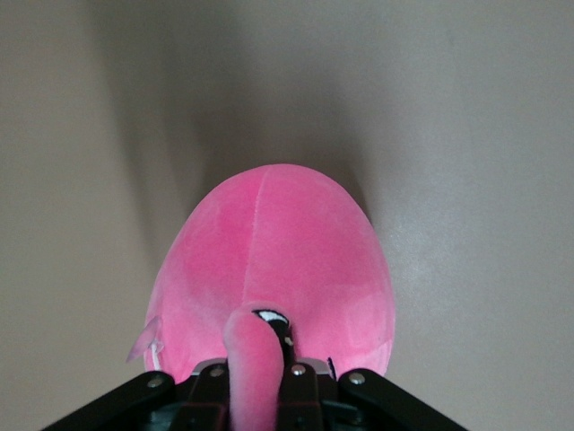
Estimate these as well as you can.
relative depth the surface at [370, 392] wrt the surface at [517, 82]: -13.7 centimeters.
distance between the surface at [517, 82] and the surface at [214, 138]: 23.1 centimeters.
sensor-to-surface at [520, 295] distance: 25.8 centimeters.
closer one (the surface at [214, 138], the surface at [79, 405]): The surface at [214, 138].
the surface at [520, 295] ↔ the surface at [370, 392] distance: 21.5 centimeters.
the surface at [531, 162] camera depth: 24.5 centimeters.
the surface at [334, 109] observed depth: 27.0 centimeters.
